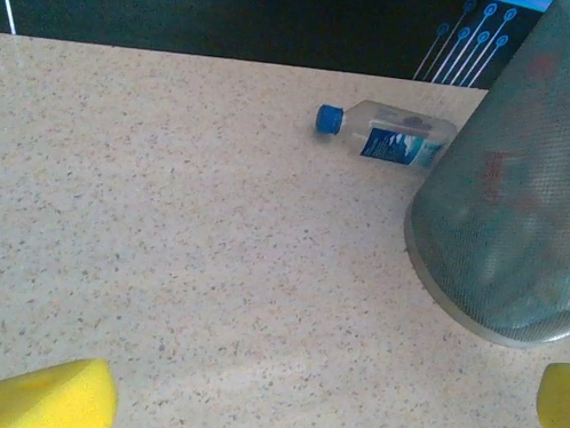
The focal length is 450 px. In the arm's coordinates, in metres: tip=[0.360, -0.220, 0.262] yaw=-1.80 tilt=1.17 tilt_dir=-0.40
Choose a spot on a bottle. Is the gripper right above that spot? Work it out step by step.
Bottle: at (378, 131)
Going straight down, the gripper lands: below the picture
Offset right in the picture ≈ 0.136 m
Offset up in the picture ≈ 0.347 m
Picture right, in the arm's axes = (cos(yaw), sin(yaw)) = (cos(-1.80), sin(-1.80)) = (-0.227, -0.974)
Picture up, in the arm's axes = (-sin(yaw), cos(yaw)) = (0.974, -0.227)
Move = offset right × picture right + offset up × picture up = 0.136 × (-0.227, -0.974) + 0.347 × (0.974, -0.227) = (0.307, -0.211) m
Goal = tip + move = (0.360, -0.220) + (0.307, -0.211) = (0.667, -0.431) m
Length of the move = √(0.307² + (-0.211)²) = 0.373 m
Lined up (within 0.02 m)? 0.373 ≥ 0.02, so no
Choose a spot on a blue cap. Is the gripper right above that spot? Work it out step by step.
Blue cap: at (330, 117)
Going straight down, the gripper lands: below the picture
Offset right in the picture ≈ 0.085 m
Offset up in the picture ≈ 0.362 m
Picture right, in the arm's axes = (cos(yaw), sin(yaw)) = (cos(-1.80), sin(-1.80)) = (-0.227, -0.974)
Picture up, in the arm's axes = (-sin(yaw), cos(yaw)) = (0.974, -0.227)
Move = offset right × picture right + offset up × picture up = 0.085 × (-0.227, -0.974) + 0.362 × (0.974, -0.227) = (0.333, -0.165) m
Goal = tip + move = (0.360, -0.220) + (0.333, -0.165) = (0.693, -0.385) m
Length of the move = √(0.333² + (-0.165)²) = 0.372 m
Lined up (within 0.02 m)? 0.372 ≥ 0.02, so no
